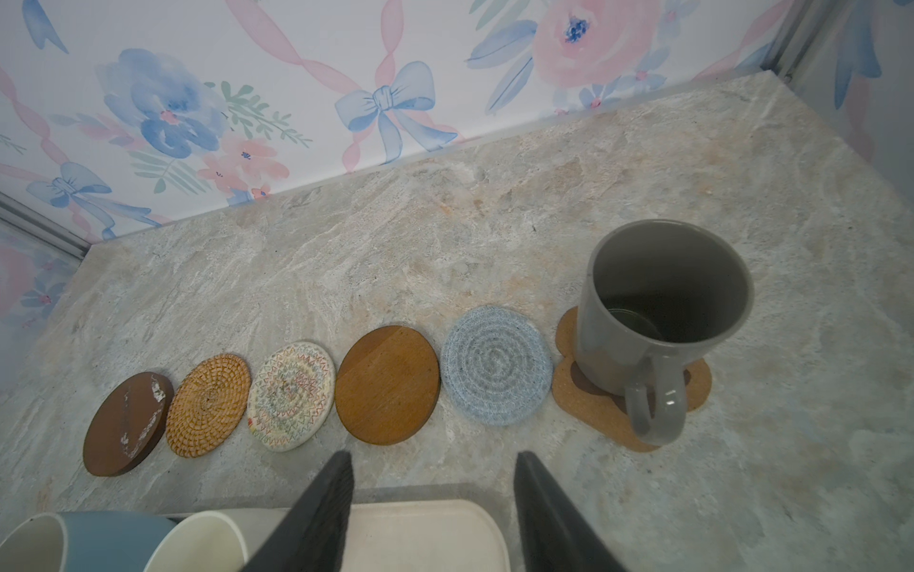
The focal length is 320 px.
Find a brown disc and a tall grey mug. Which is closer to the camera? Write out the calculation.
Brown disc: at (388, 382), depth ≈ 31.4 cm
Tall grey mug: at (668, 282), depth ≈ 23.0 cm
Depths: 23.0 < 31.4
Closer: tall grey mug
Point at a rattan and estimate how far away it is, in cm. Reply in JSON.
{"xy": [211, 398], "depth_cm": 36.8}
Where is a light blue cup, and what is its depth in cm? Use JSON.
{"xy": [106, 541], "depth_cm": 23.2}
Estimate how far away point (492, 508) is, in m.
0.253
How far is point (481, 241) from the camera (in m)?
0.378
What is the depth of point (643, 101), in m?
0.421
